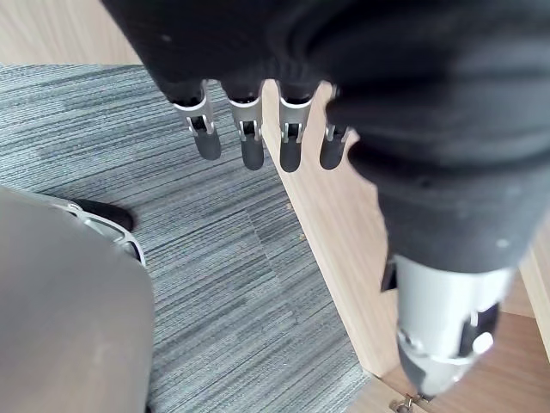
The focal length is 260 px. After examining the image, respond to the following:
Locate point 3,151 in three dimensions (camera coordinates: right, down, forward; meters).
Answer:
(-0.502, -0.113, 0.464)

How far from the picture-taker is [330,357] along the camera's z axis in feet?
2.20

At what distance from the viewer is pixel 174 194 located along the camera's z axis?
0.57 meters

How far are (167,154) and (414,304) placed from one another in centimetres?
59.9

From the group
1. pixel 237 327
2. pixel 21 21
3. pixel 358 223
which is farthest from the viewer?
pixel 358 223

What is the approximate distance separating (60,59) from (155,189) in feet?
0.88

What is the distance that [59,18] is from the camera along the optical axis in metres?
0.37

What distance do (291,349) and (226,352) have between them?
0.520 feet

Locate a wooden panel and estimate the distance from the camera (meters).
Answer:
[335,249], 0.642 meters

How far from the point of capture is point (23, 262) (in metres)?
0.12

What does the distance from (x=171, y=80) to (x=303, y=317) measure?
65.2 centimetres

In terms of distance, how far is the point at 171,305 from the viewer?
1.782 ft

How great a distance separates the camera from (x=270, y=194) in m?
0.65

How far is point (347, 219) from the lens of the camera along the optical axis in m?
0.66

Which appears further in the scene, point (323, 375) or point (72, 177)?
point (323, 375)

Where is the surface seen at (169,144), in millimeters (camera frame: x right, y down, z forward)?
(-247, -152, 571)

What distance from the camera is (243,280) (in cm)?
60.5

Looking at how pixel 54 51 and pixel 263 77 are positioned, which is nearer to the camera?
pixel 263 77
